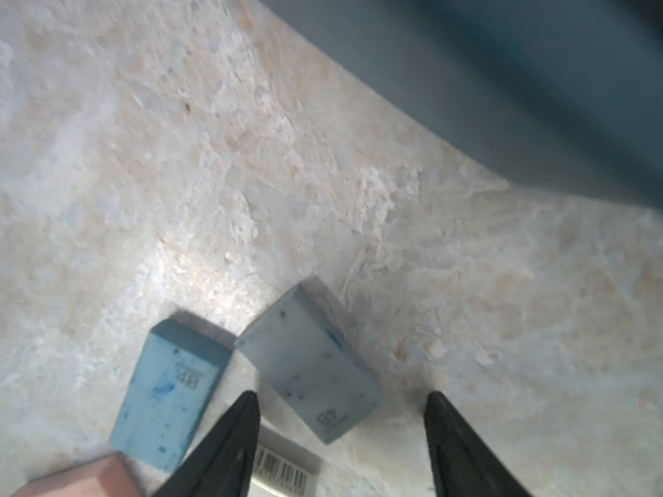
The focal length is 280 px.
Given that the blue eraser seen at [166, 399] won't move, must the pale grey eraser seen at [313, 370] go left or right to reach it?
Answer:
left
Up or down: which image direction moves the gripper toward the pale grey eraser seen at [313, 370]?
Answer:
up
